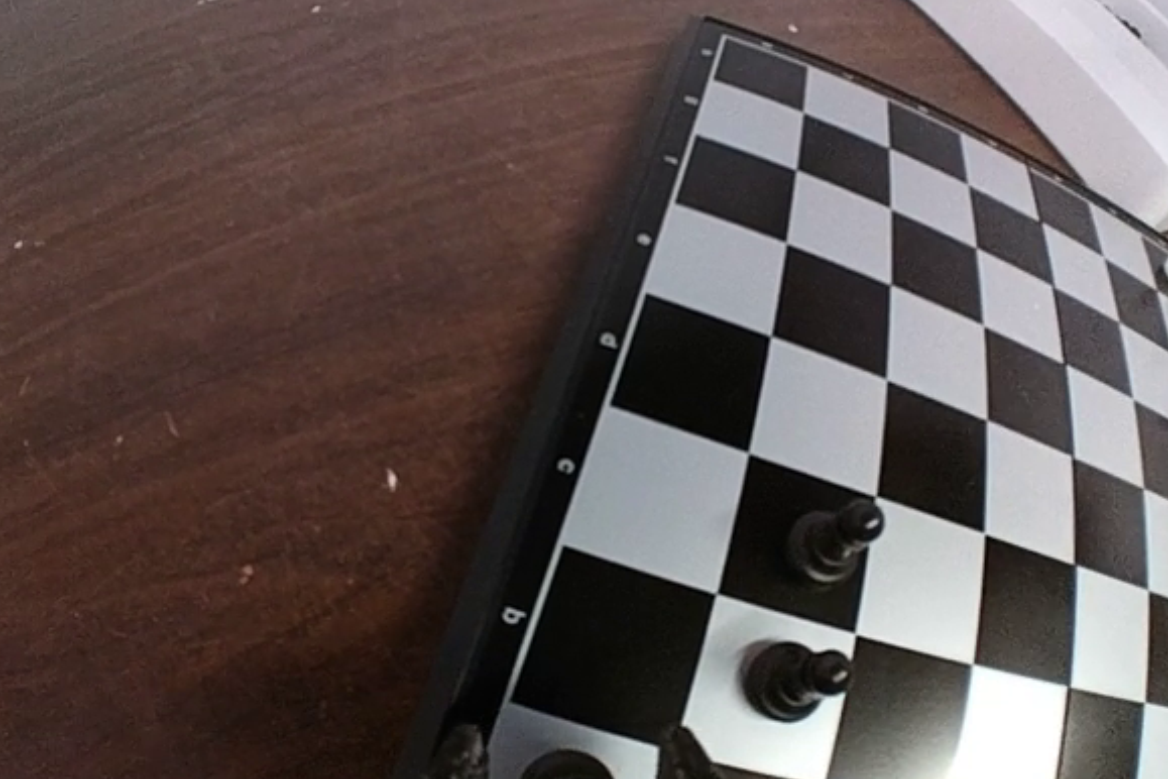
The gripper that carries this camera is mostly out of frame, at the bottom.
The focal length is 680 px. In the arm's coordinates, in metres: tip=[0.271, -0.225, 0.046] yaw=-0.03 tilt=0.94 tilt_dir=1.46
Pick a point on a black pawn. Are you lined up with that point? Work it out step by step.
Black pawn: at (787, 679)
Spot straight below the gripper: (562, 756)
Offset right in the picture ~ 0.040 m
Offset up in the picture ~ 0.012 m
Picture right, in the arm's axes = (cos(yaw), sin(yaw)) = (cos(-0.03), sin(-0.03)) = (1.000, -0.030)
Picture up, in the arm's axes = (-sin(yaw), cos(yaw)) = (0.030, 1.000)
Move = offset right * picture right + offset up * picture up = 0.040 * (1.000, -0.030) + 0.012 * (0.030, 1.000) = (0.040, 0.011) m
Target = tip + move = (0.271, -0.225) + (0.040, 0.011) = (0.311, -0.214) m
Length of the move = sqrt(0.040**2 + 0.011**2) = 0.041 m
Lined up (within 0.02 m)? 0.041 >= 0.02, so no
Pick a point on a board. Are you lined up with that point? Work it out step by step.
Board: at (846, 299)
Spot straight below the gripper: (562, 756)
Offset right in the picture ~ 0.073 m
Offset up in the picture ~ 0.104 m
Picture right, in the arm's axes = (cos(yaw), sin(yaw)) = (cos(-0.03), sin(-0.03)) = (1.000, -0.030)
Picture up, in the arm's axes = (-sin(yaw), cos(yaw)) = (0.030, 1.000)
Move = offset right * picture right + offset up * picture up = 0.073 * (1.000, -0.030) + 0.104 * (0.030, 1.000) = (0.076, 0.102) m
Target = tip + move = (0.271, -0.225) + (0.076, 0.102) = (0.347, -0.123) m
Length of the move = sqrt(0.076**2 + 0.102**2) = 0.127 m
Lined up (within 0.02 m)? 0.127 >= 0.02, so no
